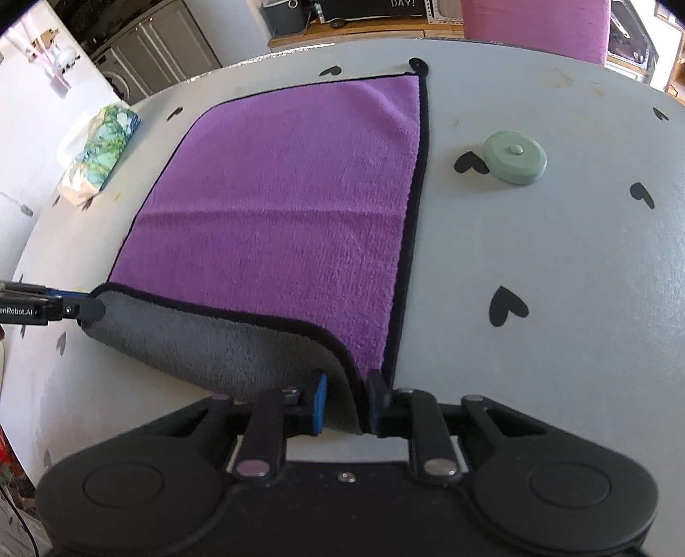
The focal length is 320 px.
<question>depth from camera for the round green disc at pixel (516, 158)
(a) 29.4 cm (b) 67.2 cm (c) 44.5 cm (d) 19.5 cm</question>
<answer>(d) 19.5 cm</answer>
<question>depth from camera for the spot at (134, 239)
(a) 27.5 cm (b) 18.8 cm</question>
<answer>(a) 27.5 cm</answer>
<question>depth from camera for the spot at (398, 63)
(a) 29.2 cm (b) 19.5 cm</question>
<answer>(a) 29.2 cm</answer>
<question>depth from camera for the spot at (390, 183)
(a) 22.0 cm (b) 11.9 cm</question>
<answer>(a) 22.0 cm</answer>
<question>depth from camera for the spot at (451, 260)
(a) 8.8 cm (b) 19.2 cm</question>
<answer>(b) 19.2 cm</answer>
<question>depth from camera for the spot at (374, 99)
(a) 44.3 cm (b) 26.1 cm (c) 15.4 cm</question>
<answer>(b) 26.1 cm</answer>
